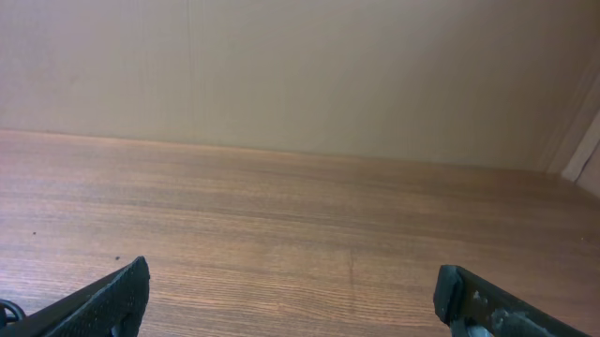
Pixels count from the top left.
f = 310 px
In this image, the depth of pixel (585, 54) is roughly 52.8 cm.
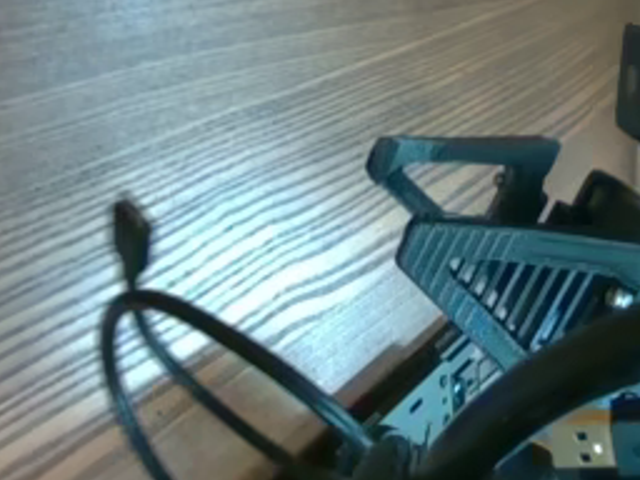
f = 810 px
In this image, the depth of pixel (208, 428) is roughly 45.6 cm.
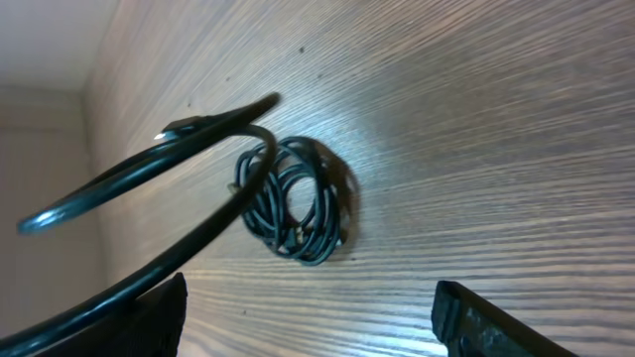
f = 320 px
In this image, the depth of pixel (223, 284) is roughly 40.8 cm.
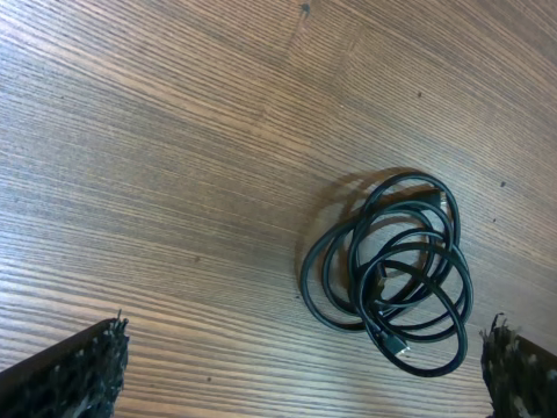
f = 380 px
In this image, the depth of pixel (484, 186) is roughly 30.8 cm.
